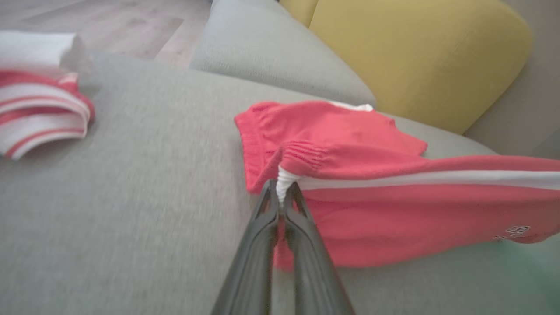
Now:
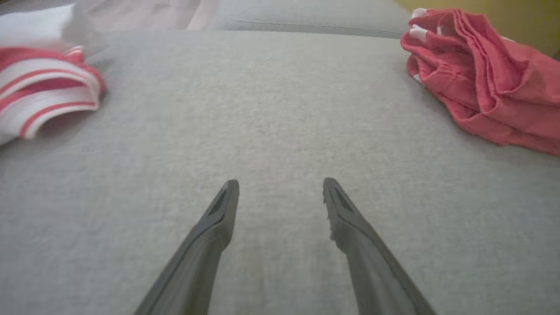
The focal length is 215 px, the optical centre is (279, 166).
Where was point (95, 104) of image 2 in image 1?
[84, 132]
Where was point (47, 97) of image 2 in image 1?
[40, 122]
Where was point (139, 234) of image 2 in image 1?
[124, 261]
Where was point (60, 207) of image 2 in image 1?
[44, 231]
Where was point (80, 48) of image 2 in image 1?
[74, 76]
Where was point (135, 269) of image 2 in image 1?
[119, 293]
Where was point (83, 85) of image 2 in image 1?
[75, 113]
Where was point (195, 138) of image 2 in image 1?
[178, 177]
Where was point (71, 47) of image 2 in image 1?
[65, 74]
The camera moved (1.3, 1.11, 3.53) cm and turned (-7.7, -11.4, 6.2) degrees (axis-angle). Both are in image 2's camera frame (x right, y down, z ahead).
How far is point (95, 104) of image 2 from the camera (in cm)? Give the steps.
In image 1: (84, 132)
Lens distortion: too large to triangulate
Depth ≈ 15.9 cm
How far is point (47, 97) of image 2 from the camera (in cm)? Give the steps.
In image 1: (40, 122)
Lens distortion: too large to triangulate
Depth ≈ 13.6 cm
